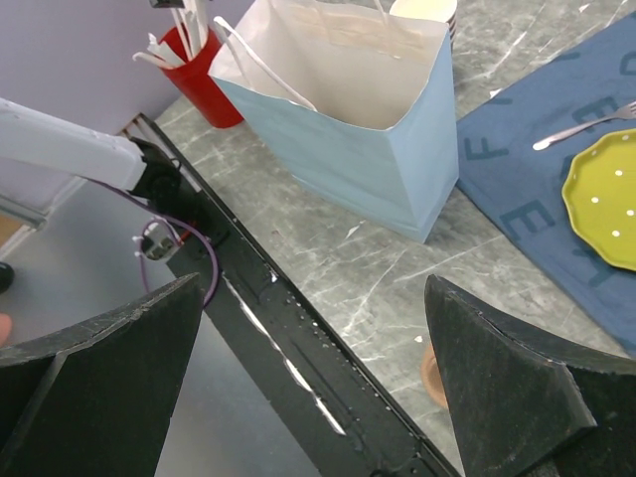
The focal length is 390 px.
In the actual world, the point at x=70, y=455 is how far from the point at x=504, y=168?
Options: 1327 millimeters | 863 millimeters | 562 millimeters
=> 562 millimeters
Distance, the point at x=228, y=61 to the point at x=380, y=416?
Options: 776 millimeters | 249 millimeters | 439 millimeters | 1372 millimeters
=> 439 millimeters
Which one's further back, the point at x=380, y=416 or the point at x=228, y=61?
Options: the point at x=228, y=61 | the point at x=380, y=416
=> the point at x=380, y=416
